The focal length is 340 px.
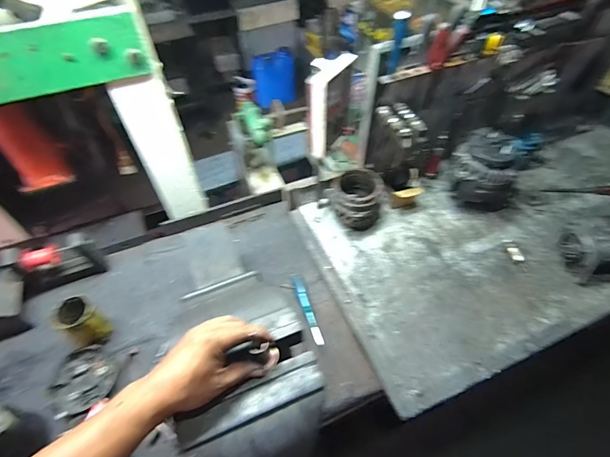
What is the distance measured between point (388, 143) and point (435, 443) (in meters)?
1.80

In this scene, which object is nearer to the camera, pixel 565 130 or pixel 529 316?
pixel 529 316

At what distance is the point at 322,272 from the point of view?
33.87 inches

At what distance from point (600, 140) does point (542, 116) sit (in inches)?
9.34

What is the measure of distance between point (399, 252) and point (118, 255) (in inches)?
29.91

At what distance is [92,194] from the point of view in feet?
4.63

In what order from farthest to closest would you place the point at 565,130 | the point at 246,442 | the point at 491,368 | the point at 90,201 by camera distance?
1. the point at 90,201
2. the point at 565,130
3. the point at 491,368
4. the point at 246,442

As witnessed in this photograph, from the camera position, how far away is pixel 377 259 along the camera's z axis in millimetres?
872

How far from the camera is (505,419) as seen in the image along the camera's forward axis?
6.157ft

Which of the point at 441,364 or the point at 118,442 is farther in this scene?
the point at 441,364

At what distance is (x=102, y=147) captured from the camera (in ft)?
4.05

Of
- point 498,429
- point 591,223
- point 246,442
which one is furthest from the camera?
point 498,429

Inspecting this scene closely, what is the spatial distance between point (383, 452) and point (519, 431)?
1.00 meters

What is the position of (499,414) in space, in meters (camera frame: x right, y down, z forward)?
(1.086, 1.042, 1.904)

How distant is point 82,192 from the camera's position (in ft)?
4.51

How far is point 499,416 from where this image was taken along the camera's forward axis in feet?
6.24

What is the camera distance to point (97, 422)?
1.217 feet

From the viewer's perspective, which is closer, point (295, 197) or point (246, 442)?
point (246, 442)

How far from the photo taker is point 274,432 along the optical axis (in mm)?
434

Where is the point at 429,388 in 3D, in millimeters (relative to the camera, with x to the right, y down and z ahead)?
(247, 318, 676)

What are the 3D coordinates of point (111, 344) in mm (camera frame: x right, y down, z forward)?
(-431, 259, 761)

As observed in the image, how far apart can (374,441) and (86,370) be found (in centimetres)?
108.3

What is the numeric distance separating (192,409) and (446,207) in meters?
0.84
